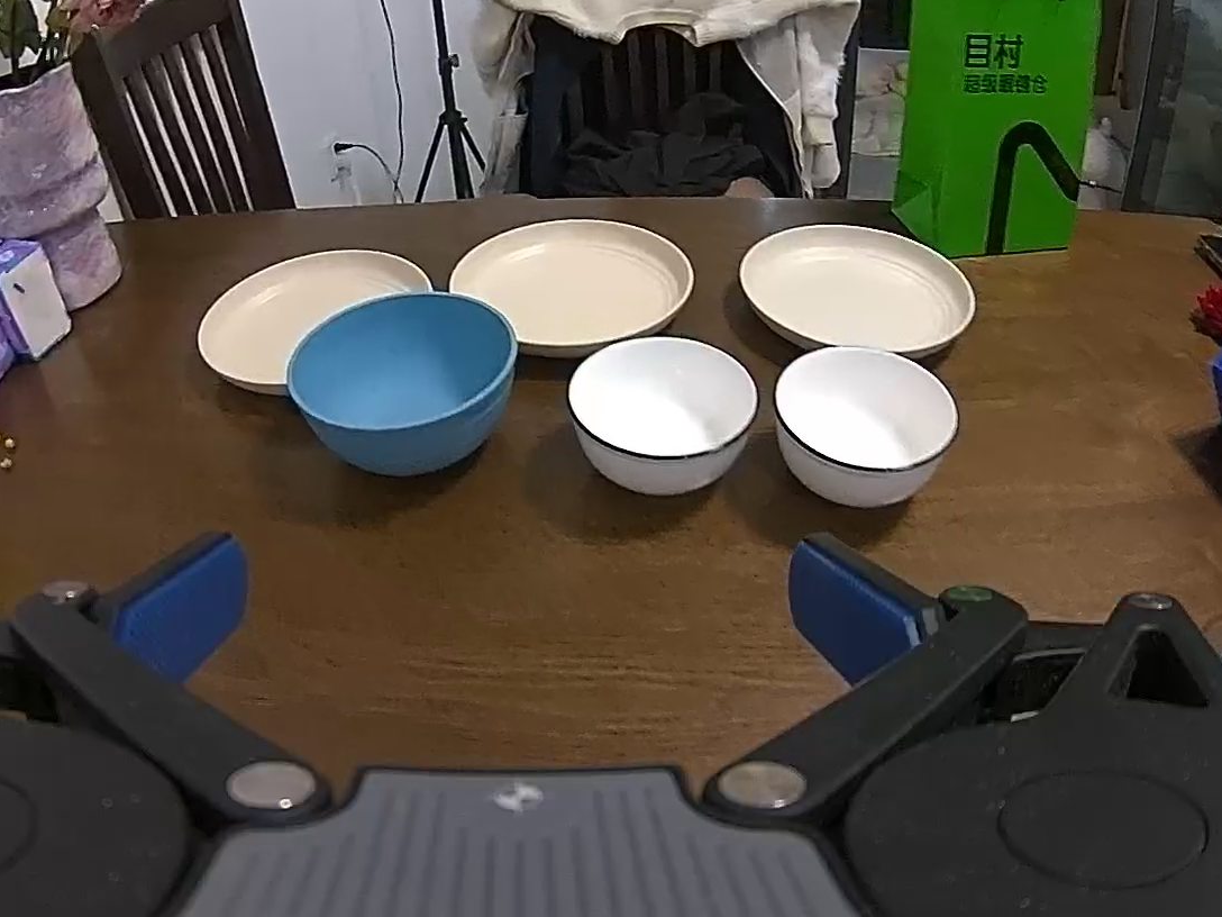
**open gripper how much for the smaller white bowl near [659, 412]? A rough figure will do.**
0.11 metres

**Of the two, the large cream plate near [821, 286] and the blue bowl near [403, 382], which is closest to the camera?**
the blue bowl

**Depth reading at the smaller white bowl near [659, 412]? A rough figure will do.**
0.55 metres

